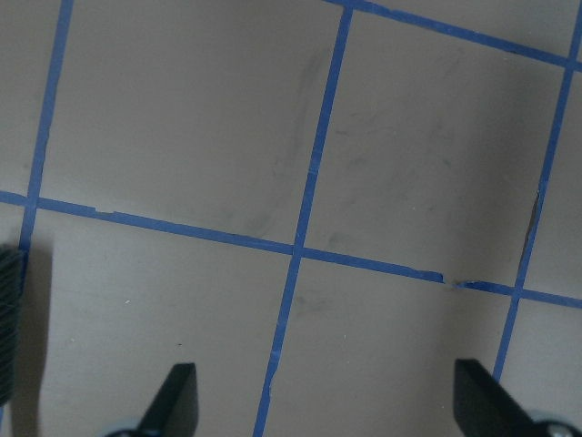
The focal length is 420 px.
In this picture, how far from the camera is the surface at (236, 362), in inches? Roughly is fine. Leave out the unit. 16
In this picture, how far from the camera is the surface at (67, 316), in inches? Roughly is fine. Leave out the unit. 15
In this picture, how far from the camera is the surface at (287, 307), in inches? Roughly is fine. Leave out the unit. 16
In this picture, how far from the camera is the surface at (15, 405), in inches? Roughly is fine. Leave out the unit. 15
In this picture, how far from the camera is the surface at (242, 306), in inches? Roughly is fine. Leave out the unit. 16
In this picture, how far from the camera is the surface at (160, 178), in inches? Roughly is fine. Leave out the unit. 15
